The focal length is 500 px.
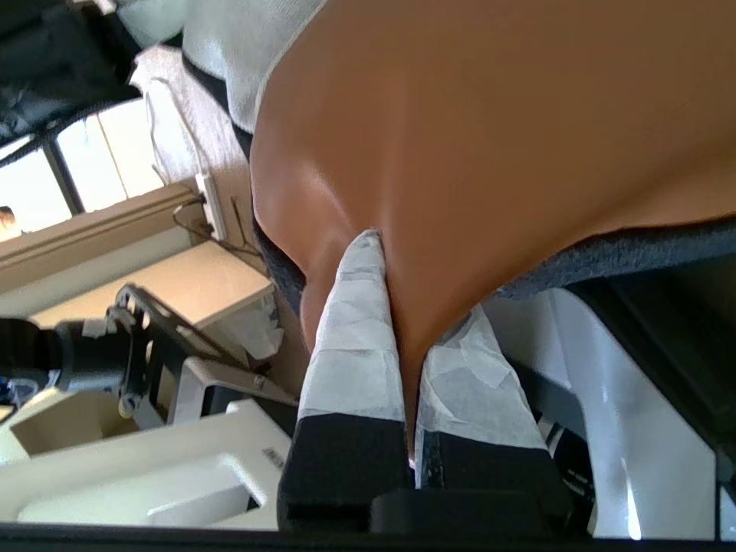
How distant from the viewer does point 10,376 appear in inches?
20.42

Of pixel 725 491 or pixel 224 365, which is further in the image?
pixel 224 365

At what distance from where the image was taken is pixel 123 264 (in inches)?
53.39

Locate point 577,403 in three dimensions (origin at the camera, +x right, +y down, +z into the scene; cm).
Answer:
(17.0, 10.4, 40.8)

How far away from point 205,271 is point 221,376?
0.980 m

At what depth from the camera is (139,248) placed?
137.8cm

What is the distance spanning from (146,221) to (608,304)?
4.321 ft

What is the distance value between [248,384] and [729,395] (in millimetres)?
407

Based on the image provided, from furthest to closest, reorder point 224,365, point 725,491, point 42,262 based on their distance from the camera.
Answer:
point 42,262, point 224,365, point 725,491

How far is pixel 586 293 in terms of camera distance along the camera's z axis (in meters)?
0.369

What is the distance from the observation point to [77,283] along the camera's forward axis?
1.288 meters

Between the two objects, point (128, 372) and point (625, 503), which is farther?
point (128, 372)

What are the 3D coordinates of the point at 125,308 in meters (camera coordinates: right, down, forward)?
(-0.320, 0.043, 0.638)

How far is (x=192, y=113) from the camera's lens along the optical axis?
1.643m

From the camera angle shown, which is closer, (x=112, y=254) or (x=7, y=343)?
(x=7, y=343)

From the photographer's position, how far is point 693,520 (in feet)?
1.256

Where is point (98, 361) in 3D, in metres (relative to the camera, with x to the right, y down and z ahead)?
(-0.322, 0.102, 0.577)

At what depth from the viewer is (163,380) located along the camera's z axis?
0.568 m

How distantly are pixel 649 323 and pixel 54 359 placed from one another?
60.6 cm

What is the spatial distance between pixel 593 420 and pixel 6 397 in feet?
1.963

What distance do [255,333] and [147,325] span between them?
0.712 meters

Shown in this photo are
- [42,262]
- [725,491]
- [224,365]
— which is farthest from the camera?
[42,262]

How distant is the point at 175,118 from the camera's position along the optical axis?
69.66 inches
